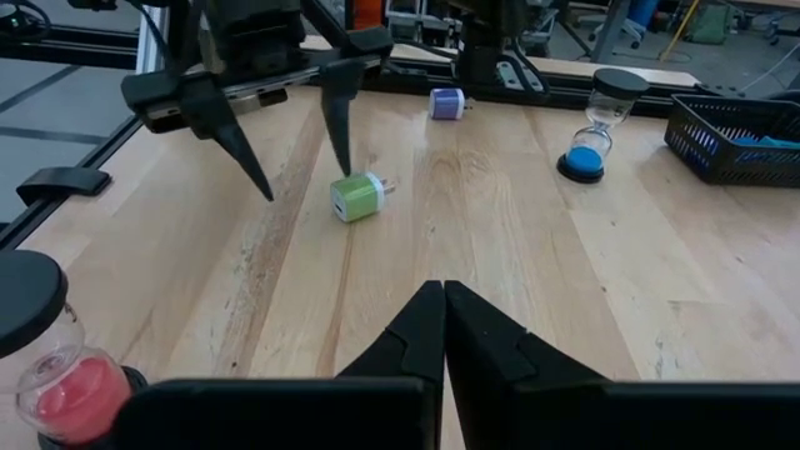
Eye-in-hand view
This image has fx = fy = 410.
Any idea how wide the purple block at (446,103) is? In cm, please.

About 3.9 cm.

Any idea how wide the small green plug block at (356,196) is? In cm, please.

About 4.6 cm.

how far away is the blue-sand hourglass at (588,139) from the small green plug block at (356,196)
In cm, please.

About 23.8 cm.

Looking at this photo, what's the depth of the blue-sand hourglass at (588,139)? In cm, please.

About 39.3 cm.

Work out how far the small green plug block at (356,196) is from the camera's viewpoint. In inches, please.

About 12.5 in.

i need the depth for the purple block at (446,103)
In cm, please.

About 45.7 cm.

